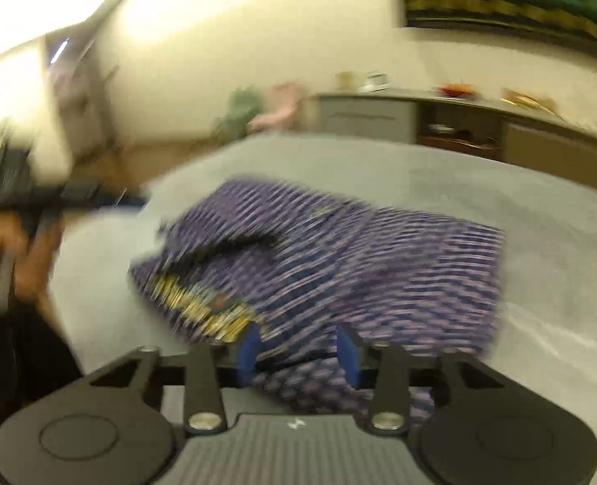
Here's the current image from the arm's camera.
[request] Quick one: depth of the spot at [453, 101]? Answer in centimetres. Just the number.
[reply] 128.7
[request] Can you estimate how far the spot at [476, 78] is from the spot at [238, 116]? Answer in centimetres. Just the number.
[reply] 180.7
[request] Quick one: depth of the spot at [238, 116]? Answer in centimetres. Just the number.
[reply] 236.8
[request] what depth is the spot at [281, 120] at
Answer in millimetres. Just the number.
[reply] 2187
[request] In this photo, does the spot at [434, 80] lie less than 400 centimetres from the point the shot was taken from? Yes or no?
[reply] yes
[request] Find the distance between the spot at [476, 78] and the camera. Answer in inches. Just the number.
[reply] 53.7
